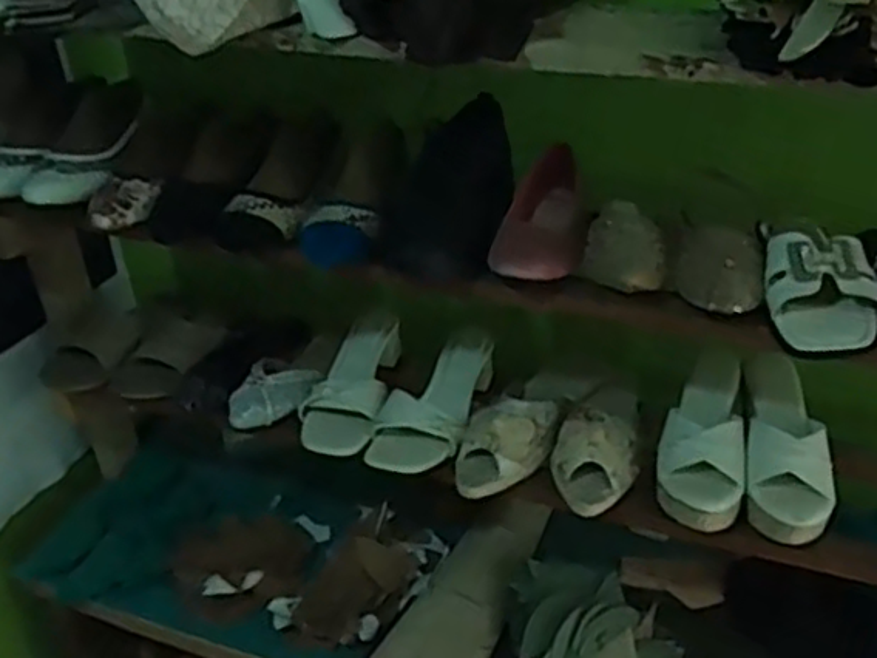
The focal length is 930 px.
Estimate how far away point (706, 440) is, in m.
0.927
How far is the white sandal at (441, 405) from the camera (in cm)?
106.1
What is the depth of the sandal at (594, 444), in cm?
100.0
